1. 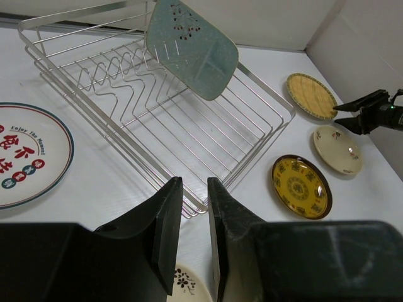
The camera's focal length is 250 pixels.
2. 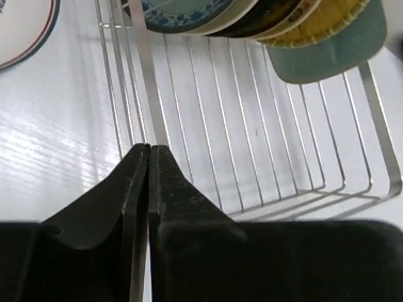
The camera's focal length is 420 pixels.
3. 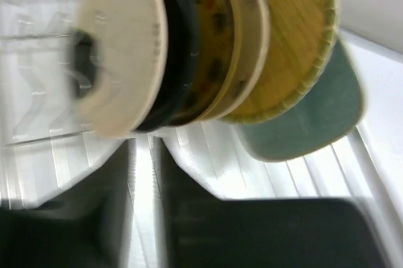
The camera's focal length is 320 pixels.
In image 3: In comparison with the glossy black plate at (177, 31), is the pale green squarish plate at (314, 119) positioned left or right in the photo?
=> right
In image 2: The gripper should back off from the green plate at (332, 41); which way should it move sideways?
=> left
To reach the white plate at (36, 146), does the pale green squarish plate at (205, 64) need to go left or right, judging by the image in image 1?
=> left
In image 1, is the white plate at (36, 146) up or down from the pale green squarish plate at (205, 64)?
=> down
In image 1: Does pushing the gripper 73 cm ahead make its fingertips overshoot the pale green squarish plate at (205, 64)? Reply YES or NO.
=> YES
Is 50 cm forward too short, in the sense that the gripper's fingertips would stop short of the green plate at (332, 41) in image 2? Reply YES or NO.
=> NO
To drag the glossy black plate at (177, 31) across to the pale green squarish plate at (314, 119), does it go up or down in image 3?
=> down
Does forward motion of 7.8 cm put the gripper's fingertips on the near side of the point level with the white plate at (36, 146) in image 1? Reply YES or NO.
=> YES
